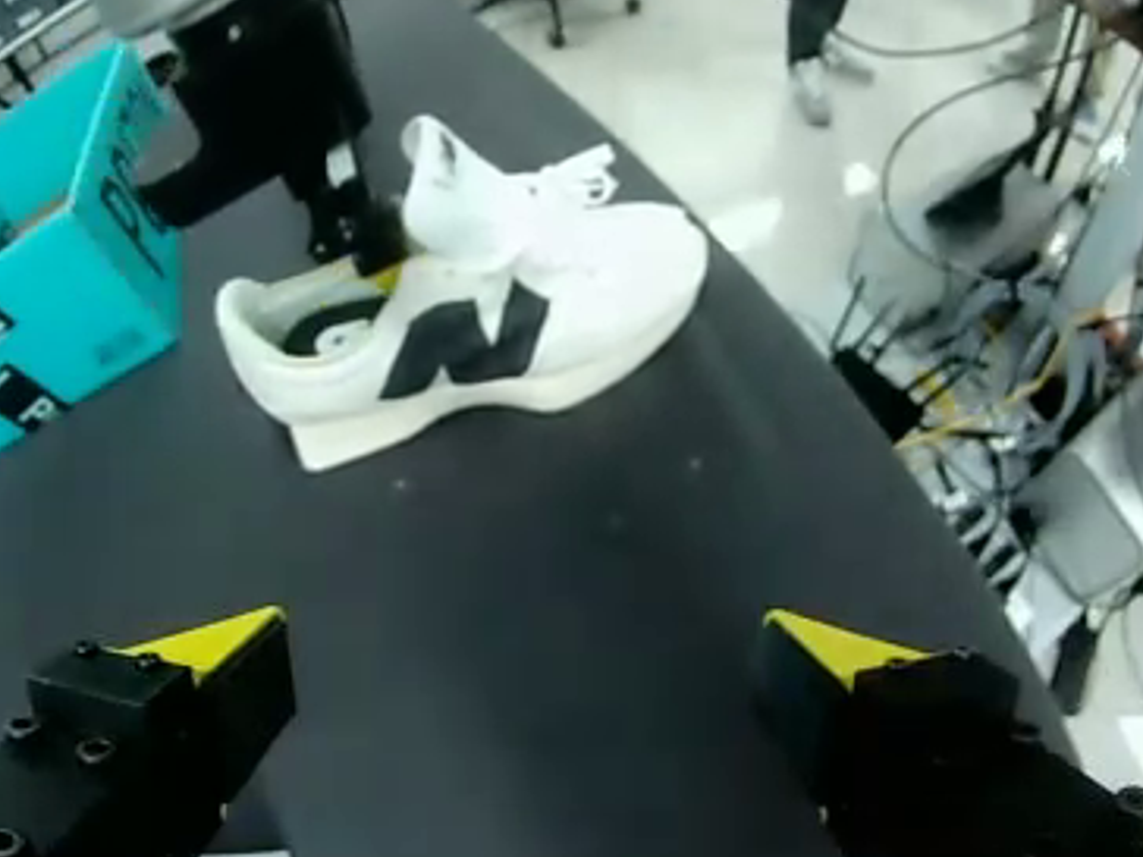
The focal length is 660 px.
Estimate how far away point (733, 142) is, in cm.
170.5
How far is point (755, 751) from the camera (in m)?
0.265
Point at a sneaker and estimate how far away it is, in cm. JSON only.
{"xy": [846, 54], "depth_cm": 185.8}
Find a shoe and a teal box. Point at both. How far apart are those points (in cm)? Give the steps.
Shoe: at (538, 296), depth ≈ 36.4 cm
Teal box: at (36, 287), depth ≈ 38.5 cm
Difference in the image plane ≈ 36.5 cm
Depth difference = 38.5 − 36.4 = 2.1 cm
Total distance = √(difference in the image plane² + depth difference²) = √(36.5² + 2.1²) = 36.6 cm
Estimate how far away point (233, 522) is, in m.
0.386
